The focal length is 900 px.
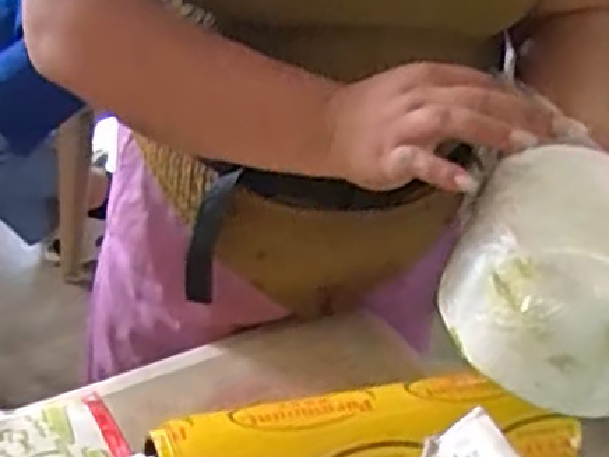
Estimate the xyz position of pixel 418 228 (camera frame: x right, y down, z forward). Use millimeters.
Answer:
(98, 0, 798)

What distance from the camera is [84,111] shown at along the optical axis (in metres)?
1.748

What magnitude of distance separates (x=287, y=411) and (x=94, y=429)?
0.462 ft

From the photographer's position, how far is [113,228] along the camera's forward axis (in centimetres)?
86.5

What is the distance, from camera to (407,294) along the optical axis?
0.916 meters

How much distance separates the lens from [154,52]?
2.104ft

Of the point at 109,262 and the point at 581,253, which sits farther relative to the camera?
the point at 109,262

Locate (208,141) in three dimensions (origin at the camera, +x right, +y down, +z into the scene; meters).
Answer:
(-0.069, -0.063, 0.652)

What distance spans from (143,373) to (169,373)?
2.8 centimetres

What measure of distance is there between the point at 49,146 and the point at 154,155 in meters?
1.052

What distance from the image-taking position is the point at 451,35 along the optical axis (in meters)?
0.724

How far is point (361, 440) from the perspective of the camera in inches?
25.67

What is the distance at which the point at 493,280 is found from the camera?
543 mm

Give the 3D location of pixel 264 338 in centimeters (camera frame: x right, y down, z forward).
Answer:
(-3.7, 10.3, 84.3)

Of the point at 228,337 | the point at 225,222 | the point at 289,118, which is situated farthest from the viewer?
the point at 228,337

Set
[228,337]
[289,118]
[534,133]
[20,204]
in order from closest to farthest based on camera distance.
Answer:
1. [534,133]
2. [289,118]
3. [228,337]
4. [20,204]

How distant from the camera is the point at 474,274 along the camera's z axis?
1.811ft

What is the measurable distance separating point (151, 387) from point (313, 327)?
17.6 cm

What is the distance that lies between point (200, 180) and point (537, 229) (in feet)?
1.072

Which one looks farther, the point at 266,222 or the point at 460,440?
the point at 266,222

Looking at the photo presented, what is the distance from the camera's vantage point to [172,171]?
78.7 cm

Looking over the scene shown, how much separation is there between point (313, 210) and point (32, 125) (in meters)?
1.115

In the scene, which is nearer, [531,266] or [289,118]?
[531,266]
